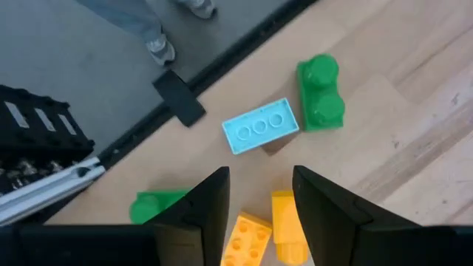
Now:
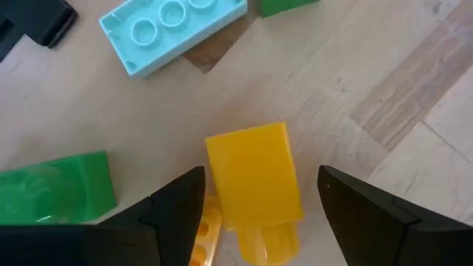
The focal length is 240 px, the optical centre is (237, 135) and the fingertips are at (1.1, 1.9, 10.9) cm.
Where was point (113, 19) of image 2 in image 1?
[229, 124]
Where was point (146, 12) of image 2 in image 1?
[246, 122]
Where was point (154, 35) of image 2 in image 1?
[249, 135]
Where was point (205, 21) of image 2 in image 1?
[277, 133]
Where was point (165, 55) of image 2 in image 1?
[253, 147]
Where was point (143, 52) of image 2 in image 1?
[241, 143]
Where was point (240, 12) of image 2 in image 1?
[295, 131]
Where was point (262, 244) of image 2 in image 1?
[290, 253]
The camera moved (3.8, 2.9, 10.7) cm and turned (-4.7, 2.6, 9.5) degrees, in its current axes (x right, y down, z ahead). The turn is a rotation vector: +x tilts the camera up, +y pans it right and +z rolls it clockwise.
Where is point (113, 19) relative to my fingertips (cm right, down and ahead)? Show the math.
Same point in image 1: (229, 124)
Lens distortion: small
With the camera's turn undone = (229, 124) rotated by (4.7, -2.6, -9.5) degrees = (215, 107)
Shift in x = 215 − 113 = 102 px
Pixels from centre = 215 − 237 = -22 px
Depth = (focal length × move right − pixels from centre × move ahead) / shift = (240 × 3.8 − (-22) × 10.7) / 102 = (912 − (-235.4)) / 102 = 1147.4 / 102 = 11.2 cm
Right of the camera = (x − centre x) × depth / focal length = (113 − 237) × 11.2 / 240 = -5.8 cm
Down from the camera = (y − centre y) × depth / focal length = (19 − 135) × 11.2 / 240 = -5.4 cm
From the fingertips = (right, down, depth) − fingertips = (-5.8, -5.4, 11.2) − (1.1, 1.9, 10.9) = (-6.9, -7.3, 0.3) cm
Would the fingertips close on that exact spot? no
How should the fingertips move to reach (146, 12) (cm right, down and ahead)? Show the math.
Same point in image 1: (246, 122)
Lens distortion: small
With the camera's turn undone = (246, 122) rotated by (4.7, -2.6, -9.5) degrees = (231, 102)
Shift in y = 102 − 12 = 90 px
Pixels from centre = 102 − 135 = -33 px
Depth = (focal length × move down − pixels from centre × move ahead) / shift = (240 × 2.9 − (-33) × 10.7) / 90 = (696 − (-353.1)) / 90 = 1049.1 / 90 = 11.7 cm
Right of the camera = (x − centre x) × depth / focal length = (146 − 237) × 11.7 / 240 = -4.4 cm
Down from the camera = (y − centre y) × depth / focal length = (12 − 135) × 11.7 / 240 = -6.0 cm
From the fingertips = (right, down, depth) − fingertips = (-4.4, -6.0, 11.7) − (1.1, 1.9, 10.9) = (-5.5, -7.9, 0.8) cm
Would the fingertips close on that exact spot? no
